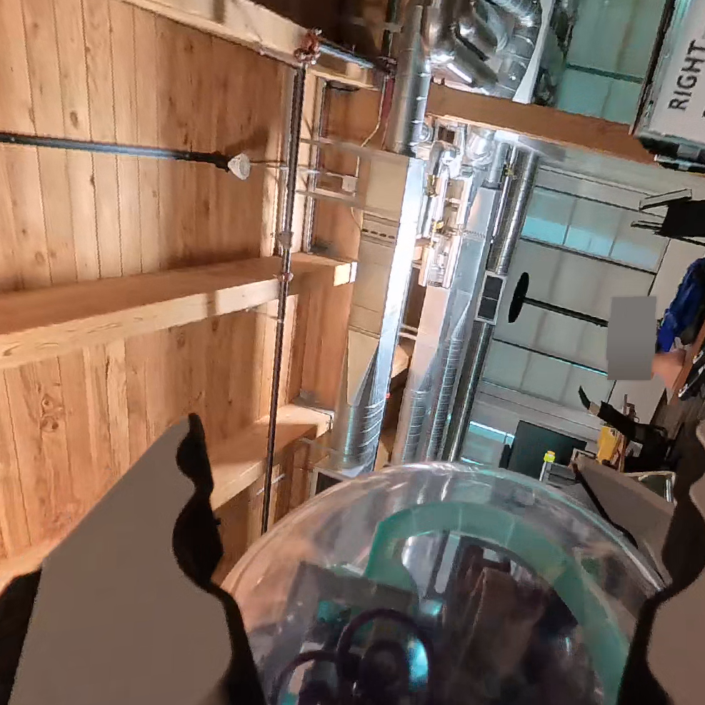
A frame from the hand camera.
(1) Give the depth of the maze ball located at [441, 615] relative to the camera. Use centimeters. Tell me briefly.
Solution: Around 13.2 cm.
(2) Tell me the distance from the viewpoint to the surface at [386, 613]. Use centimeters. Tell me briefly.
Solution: Roughly 13.5 cm.
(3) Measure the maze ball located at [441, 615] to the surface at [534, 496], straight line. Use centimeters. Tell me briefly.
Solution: About 4.5 cm.
